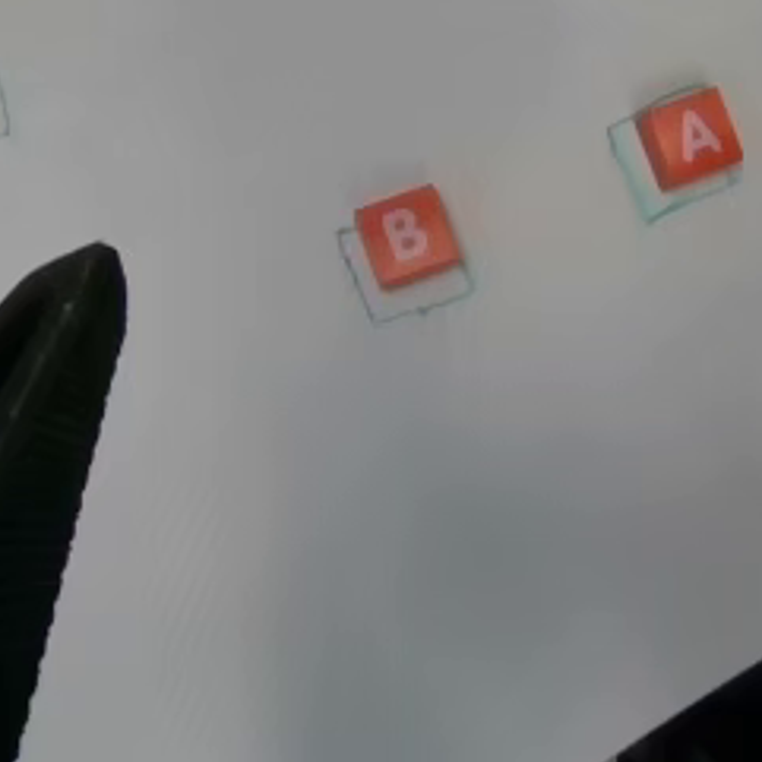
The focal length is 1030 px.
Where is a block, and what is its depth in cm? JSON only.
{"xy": [399, 226], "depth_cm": 36.2}
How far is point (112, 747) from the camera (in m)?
0.359
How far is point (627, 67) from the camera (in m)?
0.389
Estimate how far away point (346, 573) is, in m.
0.370
